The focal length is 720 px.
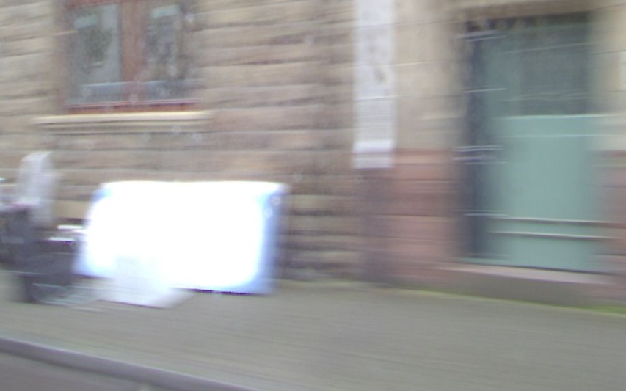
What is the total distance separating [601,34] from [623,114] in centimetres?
72

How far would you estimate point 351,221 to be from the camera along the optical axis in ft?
22.2

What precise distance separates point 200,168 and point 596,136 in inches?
145

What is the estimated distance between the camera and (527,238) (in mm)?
6427

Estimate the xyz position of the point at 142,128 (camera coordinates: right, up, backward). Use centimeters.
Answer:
(-183, 69, -757)

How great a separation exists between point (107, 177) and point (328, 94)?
2.77 metres

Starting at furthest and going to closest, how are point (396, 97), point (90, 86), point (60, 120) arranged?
point (90, 86) → point (60, 120) → point (396, 97)

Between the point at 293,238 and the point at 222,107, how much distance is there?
1467mm

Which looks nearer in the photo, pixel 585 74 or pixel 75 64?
pixel 585 74

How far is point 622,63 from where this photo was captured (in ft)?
19.1

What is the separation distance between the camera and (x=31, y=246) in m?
7.77

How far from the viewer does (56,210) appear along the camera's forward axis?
825 centimetres

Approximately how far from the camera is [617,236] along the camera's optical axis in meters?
5.78

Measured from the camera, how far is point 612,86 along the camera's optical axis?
6.07m

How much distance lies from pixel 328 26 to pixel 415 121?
1.20 meters

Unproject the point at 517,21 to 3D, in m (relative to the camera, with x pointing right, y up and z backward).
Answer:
(1.76, 1.46, -6.34)

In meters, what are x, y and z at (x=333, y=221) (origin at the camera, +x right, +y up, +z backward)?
(0.18, -0.22, -6.85)

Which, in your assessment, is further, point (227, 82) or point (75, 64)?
point (75, 64)

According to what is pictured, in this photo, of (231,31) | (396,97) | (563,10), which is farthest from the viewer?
(231,31)

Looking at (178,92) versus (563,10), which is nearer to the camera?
(563,10)

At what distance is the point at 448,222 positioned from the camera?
21.1 feet

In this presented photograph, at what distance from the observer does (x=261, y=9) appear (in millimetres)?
6867

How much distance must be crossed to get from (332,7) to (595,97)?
2.40 m
